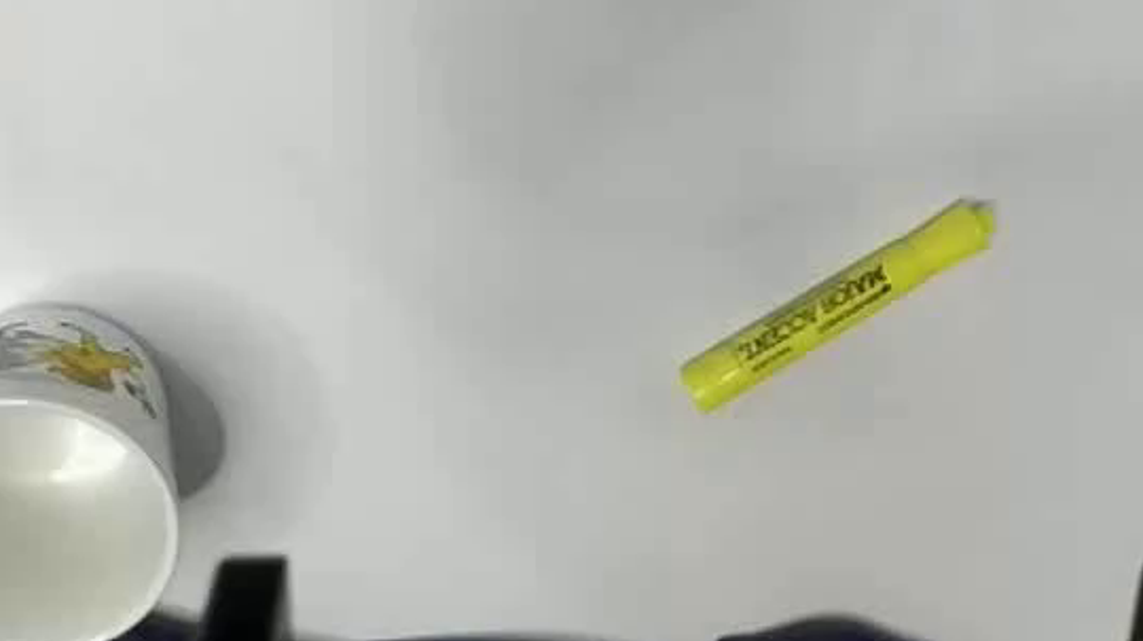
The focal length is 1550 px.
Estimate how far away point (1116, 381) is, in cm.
59.2
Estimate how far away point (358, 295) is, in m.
0.548
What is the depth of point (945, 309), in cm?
57.1
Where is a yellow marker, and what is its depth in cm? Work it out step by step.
Position in the image: (951, 237)
Edge pixels: (688, 392), (992, 212)
Size in pixels = sqrt((992 - 688)^2 + (392 - 212)^2) = 353 px
Physical size: about 12.2 cm
Depth = focal length * physical size / size in pixels = 1550 * 12.2 / 353 = 53.6 cm
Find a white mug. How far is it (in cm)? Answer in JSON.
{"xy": [9, 453], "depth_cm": 56.3}
